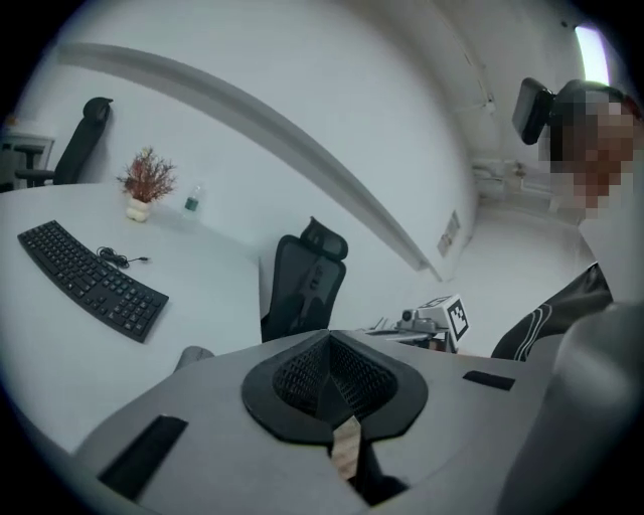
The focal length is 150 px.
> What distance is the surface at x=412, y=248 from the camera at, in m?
1.544 meters
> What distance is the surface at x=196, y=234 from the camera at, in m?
0.601 meters
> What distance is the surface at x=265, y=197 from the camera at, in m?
0.847 meters
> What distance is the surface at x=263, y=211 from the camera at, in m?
0.871 meters
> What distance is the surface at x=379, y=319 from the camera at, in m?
1.825 meters
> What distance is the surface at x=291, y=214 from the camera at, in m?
0.949 meters
